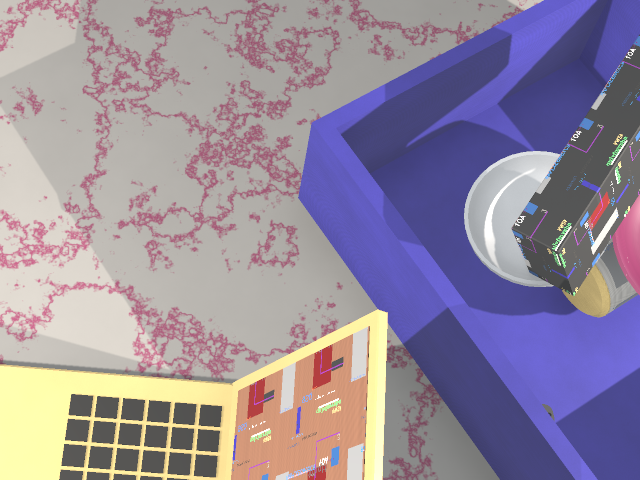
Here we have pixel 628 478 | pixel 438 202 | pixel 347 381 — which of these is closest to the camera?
pixel 347 381

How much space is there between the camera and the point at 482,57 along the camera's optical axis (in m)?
1.01

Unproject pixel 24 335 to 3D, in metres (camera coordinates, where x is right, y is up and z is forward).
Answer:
(-0.224, -0.072, 0.988)

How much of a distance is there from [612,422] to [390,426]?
17.2cm

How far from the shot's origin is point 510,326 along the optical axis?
3.372 feet

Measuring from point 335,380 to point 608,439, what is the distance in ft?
0.85

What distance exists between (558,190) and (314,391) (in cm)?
21.5

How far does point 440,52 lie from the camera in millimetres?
1137

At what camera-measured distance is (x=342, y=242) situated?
1.02 metres

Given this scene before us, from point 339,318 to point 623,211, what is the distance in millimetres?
233

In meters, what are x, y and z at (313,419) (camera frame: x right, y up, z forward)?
(-0.004, -0.119, 0.863)

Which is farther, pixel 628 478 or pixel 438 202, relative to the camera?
pixel 438 202

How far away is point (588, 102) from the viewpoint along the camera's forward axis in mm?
1126

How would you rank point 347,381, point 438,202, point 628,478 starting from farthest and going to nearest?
point 438,202
point 628,478
point 347,381

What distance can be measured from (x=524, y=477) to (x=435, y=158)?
288 millimetres

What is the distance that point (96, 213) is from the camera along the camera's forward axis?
3.406 feet

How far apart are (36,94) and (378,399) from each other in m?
0.44

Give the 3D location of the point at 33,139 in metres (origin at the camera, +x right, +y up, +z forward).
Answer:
(-0.233, 0.082, 1.061)

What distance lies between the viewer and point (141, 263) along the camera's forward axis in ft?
3.36

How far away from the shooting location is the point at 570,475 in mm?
860

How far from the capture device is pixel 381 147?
41.00 inches

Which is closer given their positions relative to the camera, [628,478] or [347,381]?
[347,381]
